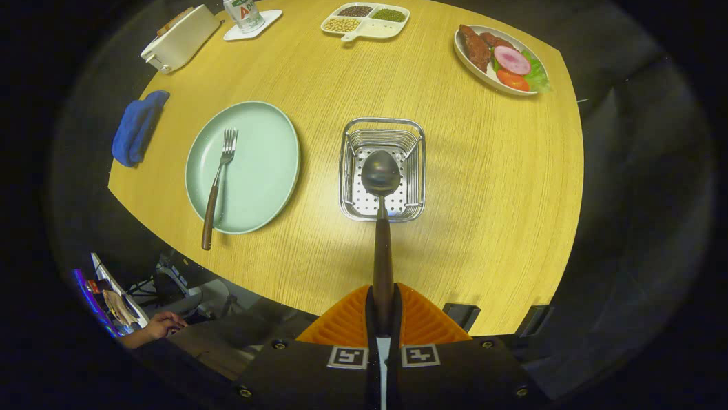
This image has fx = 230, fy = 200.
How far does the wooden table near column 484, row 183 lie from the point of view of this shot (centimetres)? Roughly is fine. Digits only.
27
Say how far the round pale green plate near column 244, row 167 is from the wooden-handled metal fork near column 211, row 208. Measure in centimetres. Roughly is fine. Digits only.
9
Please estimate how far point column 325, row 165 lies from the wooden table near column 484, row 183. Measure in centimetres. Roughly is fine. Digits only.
22
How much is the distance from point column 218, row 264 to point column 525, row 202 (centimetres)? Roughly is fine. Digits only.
48
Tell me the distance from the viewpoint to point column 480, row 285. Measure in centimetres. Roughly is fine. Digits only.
27
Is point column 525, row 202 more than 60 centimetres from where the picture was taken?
no
